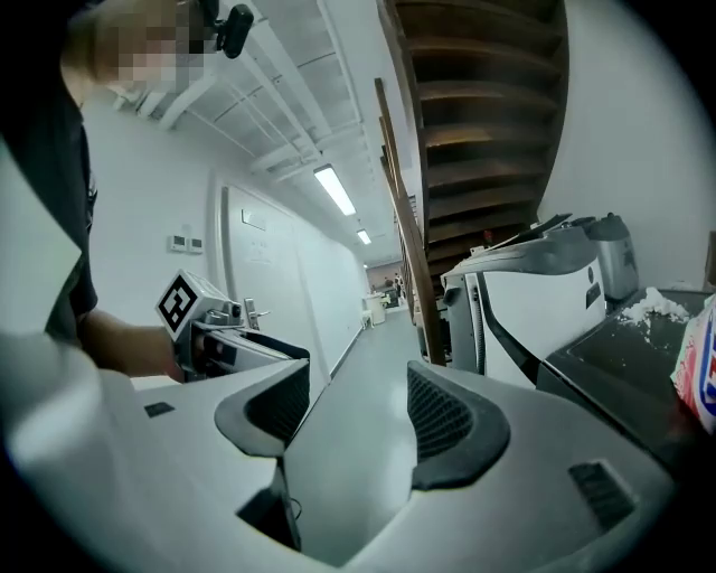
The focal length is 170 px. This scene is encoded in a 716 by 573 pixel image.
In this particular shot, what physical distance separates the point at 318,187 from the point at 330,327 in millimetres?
2002

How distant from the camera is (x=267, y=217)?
4.770ft

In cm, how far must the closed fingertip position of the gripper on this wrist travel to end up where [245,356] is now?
10.9

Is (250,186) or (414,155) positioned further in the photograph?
(250,186)

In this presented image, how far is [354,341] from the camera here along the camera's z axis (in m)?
3.097

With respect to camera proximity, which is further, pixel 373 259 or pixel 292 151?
pixel 373 259

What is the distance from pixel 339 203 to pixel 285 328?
1.803 meters

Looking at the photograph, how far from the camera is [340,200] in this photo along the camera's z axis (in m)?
2.214

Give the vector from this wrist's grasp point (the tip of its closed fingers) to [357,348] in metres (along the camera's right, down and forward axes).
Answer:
(-0.013, 1.090, 2.696)

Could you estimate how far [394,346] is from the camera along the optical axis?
250.3 centimetres

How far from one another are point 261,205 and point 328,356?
72.91 inches

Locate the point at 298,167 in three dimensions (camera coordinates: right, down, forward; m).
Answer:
(-0.618, -1.177, 1.484)

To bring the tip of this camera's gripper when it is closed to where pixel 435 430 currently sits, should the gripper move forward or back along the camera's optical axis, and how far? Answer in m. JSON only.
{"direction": "back", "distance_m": 0.035}

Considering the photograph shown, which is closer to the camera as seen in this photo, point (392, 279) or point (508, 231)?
point (508, 231)

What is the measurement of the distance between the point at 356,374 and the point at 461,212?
81.48 inches

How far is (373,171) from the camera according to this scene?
81.79 inches

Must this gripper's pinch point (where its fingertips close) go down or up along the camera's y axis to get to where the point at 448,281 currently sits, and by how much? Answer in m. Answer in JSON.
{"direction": "up", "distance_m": 0.057}

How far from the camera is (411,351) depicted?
85.64 inches

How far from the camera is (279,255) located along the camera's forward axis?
60.50 inches

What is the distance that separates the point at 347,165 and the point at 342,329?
240.4 centimetres

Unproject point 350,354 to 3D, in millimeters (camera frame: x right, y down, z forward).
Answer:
(-128, 1167, 2621)

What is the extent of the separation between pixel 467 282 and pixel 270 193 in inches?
74.87

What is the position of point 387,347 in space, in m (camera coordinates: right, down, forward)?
(0.456, 1.024, 2.540)

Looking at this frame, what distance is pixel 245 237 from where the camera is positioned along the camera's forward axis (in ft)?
3.713

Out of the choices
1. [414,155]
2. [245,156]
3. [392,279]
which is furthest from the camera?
[392,279]

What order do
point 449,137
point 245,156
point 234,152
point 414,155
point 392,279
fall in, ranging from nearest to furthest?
point 449,137
point 414,155
point 234,152
point 245,156
point 392,279

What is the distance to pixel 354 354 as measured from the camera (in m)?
2.594
